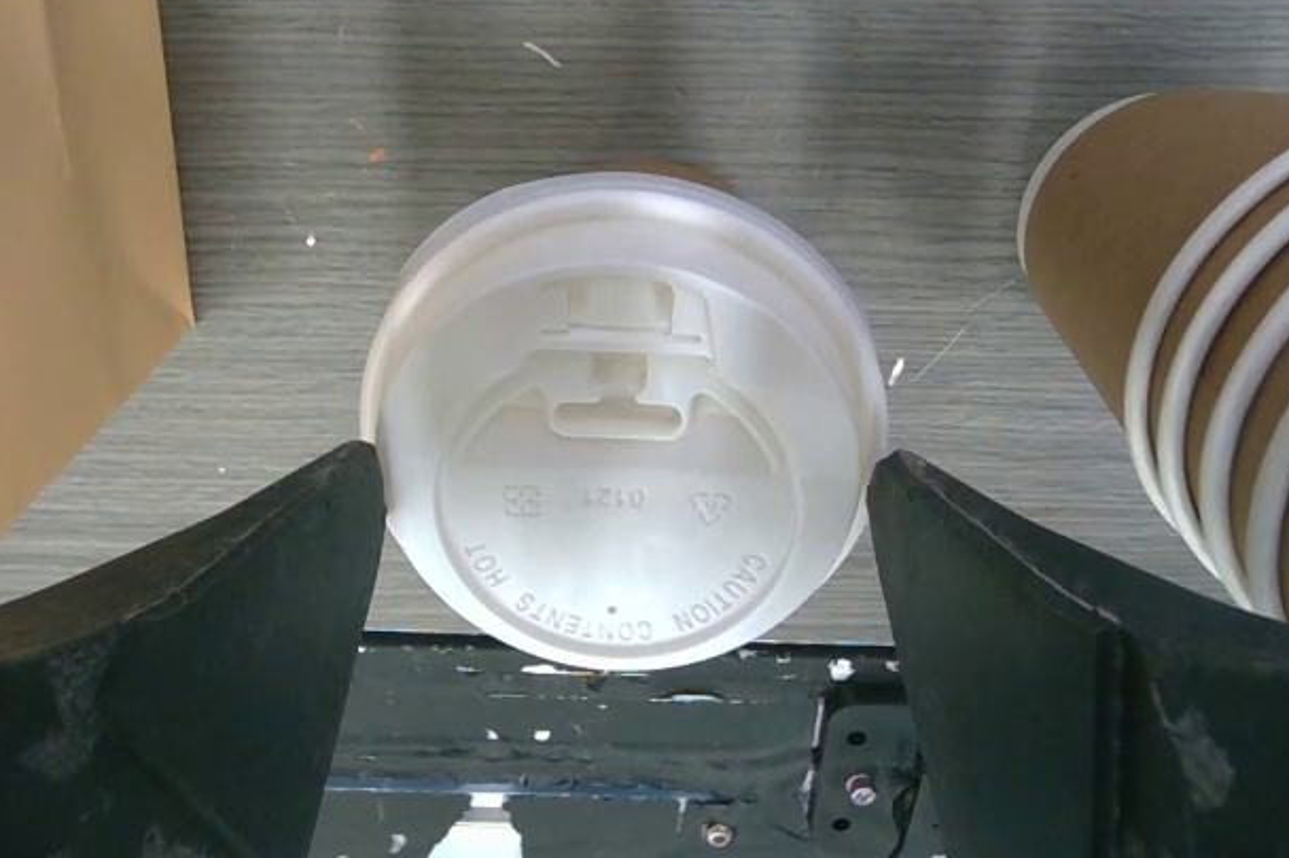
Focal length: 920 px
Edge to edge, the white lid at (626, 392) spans 7.8 centimeters.
